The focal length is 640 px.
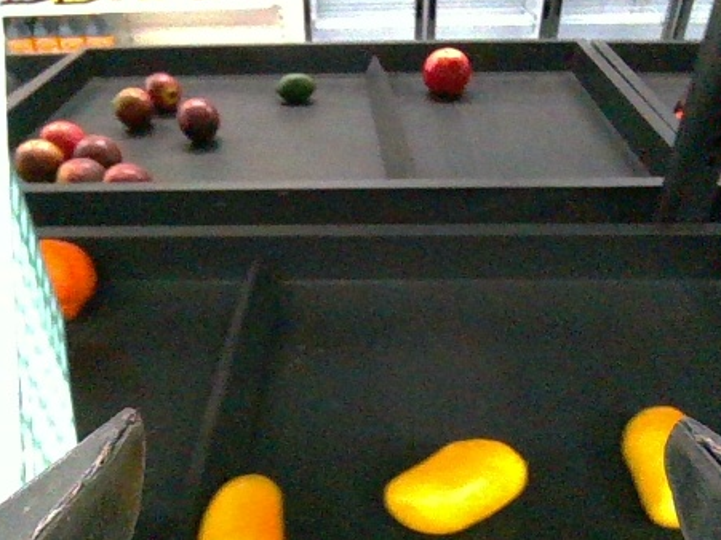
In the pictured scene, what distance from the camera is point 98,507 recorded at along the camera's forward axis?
0.081m

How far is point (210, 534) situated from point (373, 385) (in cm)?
25.6

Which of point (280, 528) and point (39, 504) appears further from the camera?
point (280, 528)

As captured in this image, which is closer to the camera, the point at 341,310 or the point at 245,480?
the point at 245,480

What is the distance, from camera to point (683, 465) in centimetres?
9.5

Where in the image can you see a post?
(718, 48)

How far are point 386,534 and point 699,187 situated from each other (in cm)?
57.1

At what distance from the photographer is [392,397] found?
65.9 cm

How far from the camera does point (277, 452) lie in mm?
593

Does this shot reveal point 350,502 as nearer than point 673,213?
Yes

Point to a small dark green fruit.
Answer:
(296, 88)

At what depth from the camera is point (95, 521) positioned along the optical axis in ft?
0.264

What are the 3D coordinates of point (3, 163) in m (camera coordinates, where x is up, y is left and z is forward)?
(0.038, 0.127, 0.224)

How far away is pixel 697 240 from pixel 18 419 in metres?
0.798

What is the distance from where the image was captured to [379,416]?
2.090 ft

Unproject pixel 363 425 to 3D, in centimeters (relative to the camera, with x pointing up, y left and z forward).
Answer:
(-15.5, -0.3, 62.6)

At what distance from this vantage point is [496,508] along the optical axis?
52.2cm

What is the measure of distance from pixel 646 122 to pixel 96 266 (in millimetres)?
823

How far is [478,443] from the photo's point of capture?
547 millimetres

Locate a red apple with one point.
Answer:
(446, 72)

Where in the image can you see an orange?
(69,275)
